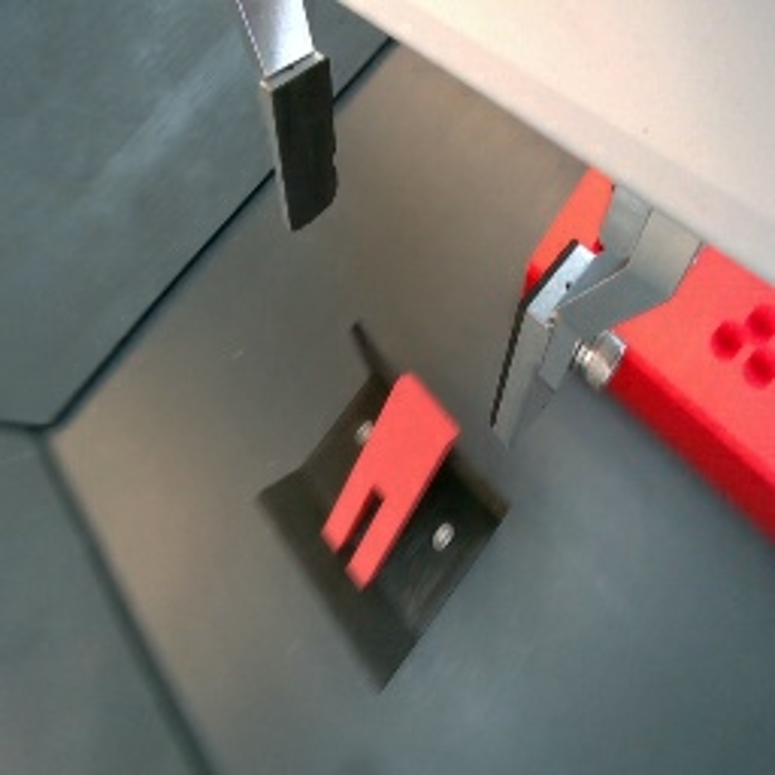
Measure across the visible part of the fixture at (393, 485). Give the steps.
True span ≈ 4.4 cm
Edge pixels: (355, 463), (418, 499)
Span in pixels = √((418 - 355)² + (499 - 463)²) = 73 px
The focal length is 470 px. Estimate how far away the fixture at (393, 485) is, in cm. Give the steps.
Depth = focal length × true span / span in pixels = 470 × 4.4 / 73 = 28.3 cm
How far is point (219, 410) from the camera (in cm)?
36.8
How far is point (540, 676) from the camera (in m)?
0.292
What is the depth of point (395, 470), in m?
0.277
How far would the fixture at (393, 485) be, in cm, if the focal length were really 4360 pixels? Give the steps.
Depth = focal length × true span / span in pixels = 4360 × 4.4 / 73 = 262.8 cm
